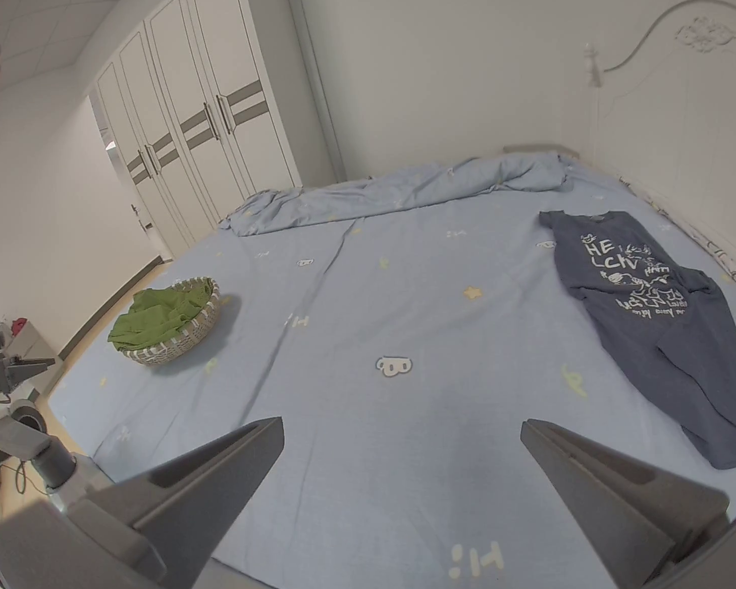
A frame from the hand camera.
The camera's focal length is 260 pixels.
Prompt: In three-dimensional space, how far apart are pixel column 541, row 99 and pixel column 432, row 536?
Response: approximately 2.023 meters

Prompt: I'm trying to figure out how much farther back pixel column 345, row 235 is than pixel column 432, row 536. Any idea?
Response: approximately 0.603 meters

Prompt: Give the depth of pixel column 637, row 340 relative to the camera.
Response: approximately 0.244 meters

Prompt: I wonder if pixel column 603, row 161 is further away from the camera than pixel column 541, row 99.
Response: no

Prompt: What's the depth to pixel column 212, row 498?
Response: approximately 0.053 meters

Prompt: Has pixel column 226, row 224 got more than 2 meters of space between it and the camera?
Response: no

